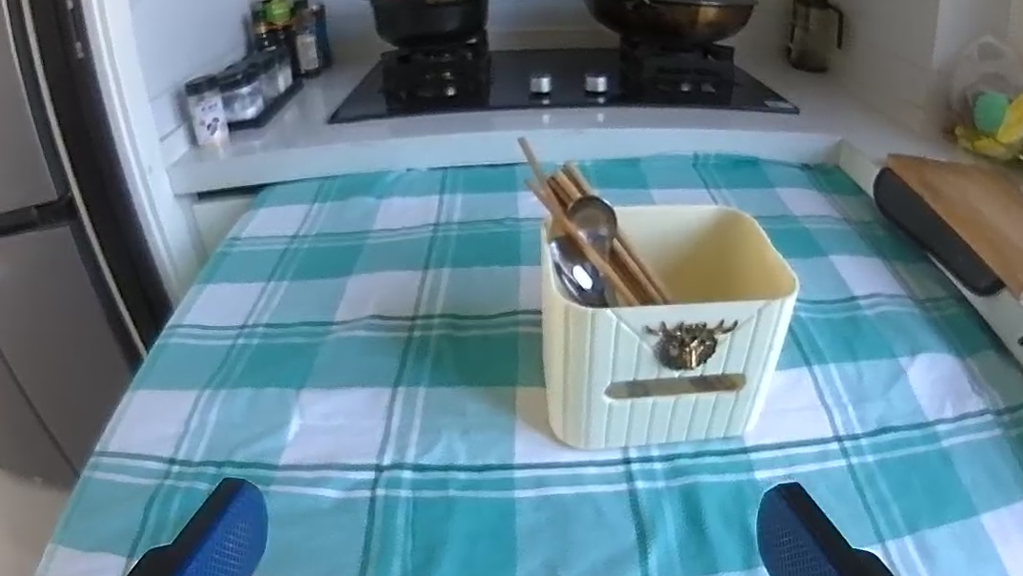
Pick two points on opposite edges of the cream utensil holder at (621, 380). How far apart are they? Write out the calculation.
Actual size ≈ 17.7 cm
Edge pixels: (667, 206), (674, 442)
Apparent size = √((674 − 667)² + (442 − 206)²) = 236 px
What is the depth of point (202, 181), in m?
0.795
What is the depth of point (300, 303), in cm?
56.5
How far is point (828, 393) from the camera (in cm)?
43.2
